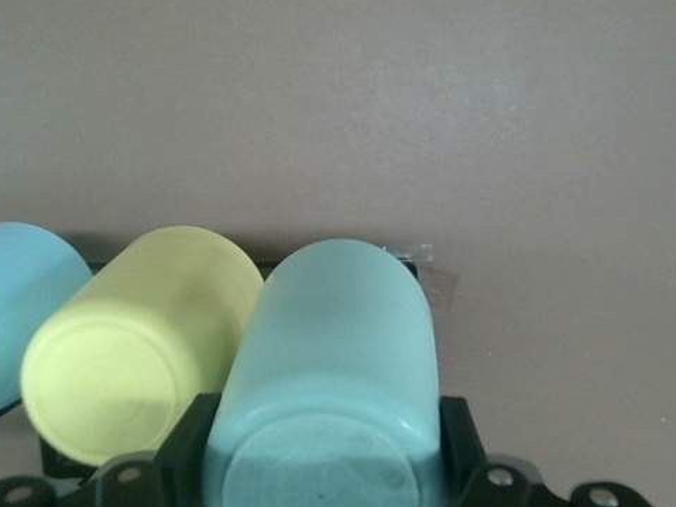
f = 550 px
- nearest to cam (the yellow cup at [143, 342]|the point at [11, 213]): the yellow cup at [143, 342]
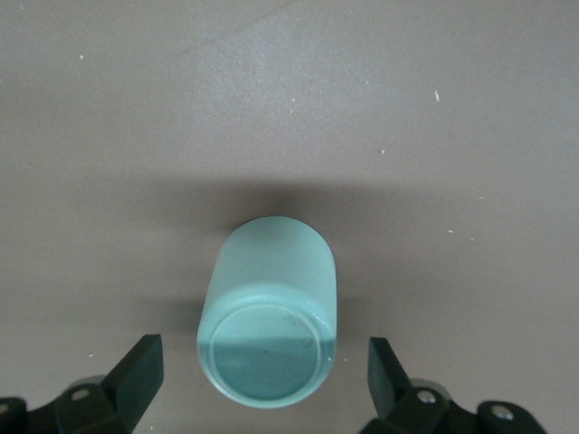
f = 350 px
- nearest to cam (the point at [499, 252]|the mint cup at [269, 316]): the mint cup at [269, 316]
